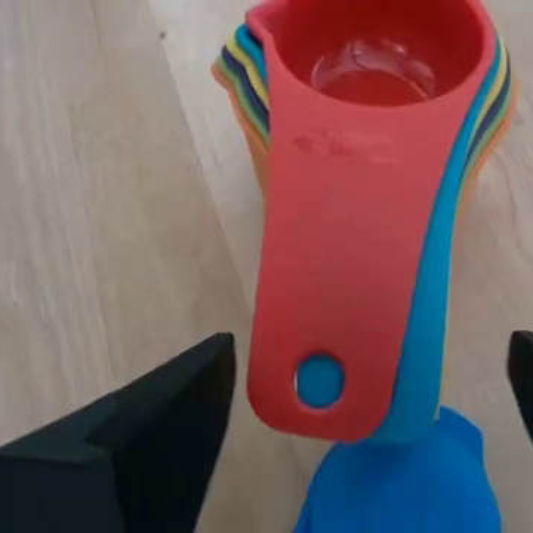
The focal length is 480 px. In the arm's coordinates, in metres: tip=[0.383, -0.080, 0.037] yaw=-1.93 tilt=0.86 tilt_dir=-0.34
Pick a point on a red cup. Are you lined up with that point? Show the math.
Red cup: at (373, 61)
Going straight down, the gripper lands at: (370, 351)
Gap right in the image ≈ 0.004 m
Gap up in the image ≈ 0.091 m
Image right, in the arm's axes = (cos(yaw), sin(yaw)) = (cos(-1.93), sin(-1.93)) = (-0.352, -0.936)
Image up, in the arm's axes = (-sin(yaw), cos(yaw)) = (0.936, -0.352)
Move = gap right × image right + gap up × image up = 0.004 × (-0.352, -0.936) + 0.091 × (0.936, -0.352) = (0.084, -0.036) m
New position = tip + move = (0.383, -0.080) + (0.084, -0.036) = (0.467, -0.116) m
Length of the move = √(0.084² + (-0.036)²) = 0.091 m
Lined up (within 0.02 m)? 0.091 ≥ 0.02, so no
